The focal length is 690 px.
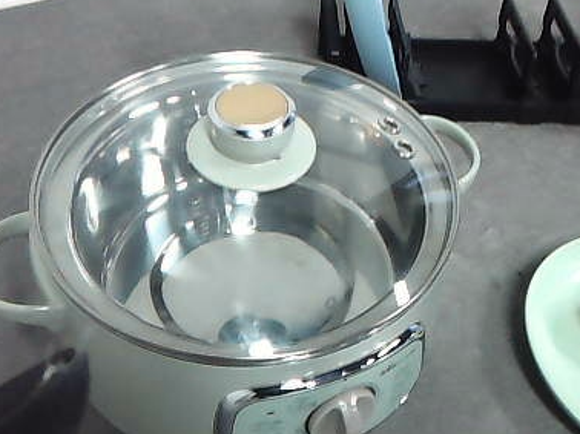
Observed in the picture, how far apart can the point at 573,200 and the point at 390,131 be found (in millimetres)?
246

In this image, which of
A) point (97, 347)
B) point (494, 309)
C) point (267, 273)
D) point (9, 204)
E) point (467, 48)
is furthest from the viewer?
point (467, 48)

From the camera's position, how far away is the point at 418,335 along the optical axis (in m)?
0.371

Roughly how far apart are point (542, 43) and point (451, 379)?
408mm

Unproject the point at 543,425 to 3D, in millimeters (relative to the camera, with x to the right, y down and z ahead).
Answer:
(171, 141, 463)

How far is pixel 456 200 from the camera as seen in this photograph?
0.412 m

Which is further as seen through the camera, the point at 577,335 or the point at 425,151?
the point at 577,335

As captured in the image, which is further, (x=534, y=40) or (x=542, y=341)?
(x=534, y=40)

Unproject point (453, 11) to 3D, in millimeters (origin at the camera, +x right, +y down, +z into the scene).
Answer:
(195, -246, 812)

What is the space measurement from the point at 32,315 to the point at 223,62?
8.36 inches

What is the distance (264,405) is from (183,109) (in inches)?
8.76

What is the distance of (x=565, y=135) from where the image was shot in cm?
66.6

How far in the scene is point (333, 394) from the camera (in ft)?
1.156

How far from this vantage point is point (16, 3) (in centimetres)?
77.6

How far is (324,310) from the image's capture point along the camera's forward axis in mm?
478

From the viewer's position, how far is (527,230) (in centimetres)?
58.2

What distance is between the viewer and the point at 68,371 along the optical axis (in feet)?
0.379

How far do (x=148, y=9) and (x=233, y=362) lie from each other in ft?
1.818

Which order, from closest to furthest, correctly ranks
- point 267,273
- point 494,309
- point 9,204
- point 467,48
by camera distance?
point 267,273 → point 494,309 → point 9,204 → point 467,48

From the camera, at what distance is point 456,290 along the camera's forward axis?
1.763ft

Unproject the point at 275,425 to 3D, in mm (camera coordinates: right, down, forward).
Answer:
(-7, 105, 356)

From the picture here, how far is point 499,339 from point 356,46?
0.899 ft

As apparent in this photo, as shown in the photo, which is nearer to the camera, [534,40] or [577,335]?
[577,335]
